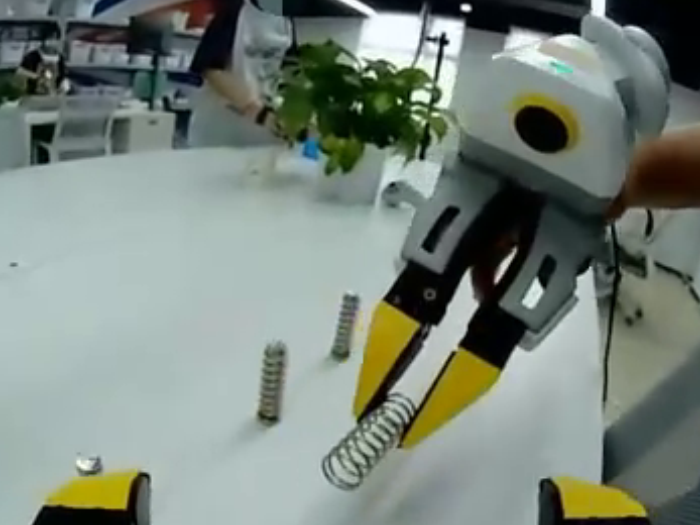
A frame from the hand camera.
(1) Depth to the spot at 622,79, please.
Solution: Around 134 millimeters.
(2) distance from camera to the spot at 525,241?
Solution: 186 millimeters or so.
(3) Depth estimate for the spot at 59,429, please.
Solution: About 204 millimeters from the camera.
(4) How far do you reckon the spot at 660,103 is from the spot at 59,429?
Solution: Best guess: 354 millimeters.
(5) Need depth of the spot at 341,279 from the camera.
Solution: Maybe 499 millimeters.
(6) I'd like the distance from the camera to the spot at 660,103.
Solution: I'd say 129 millimeters.
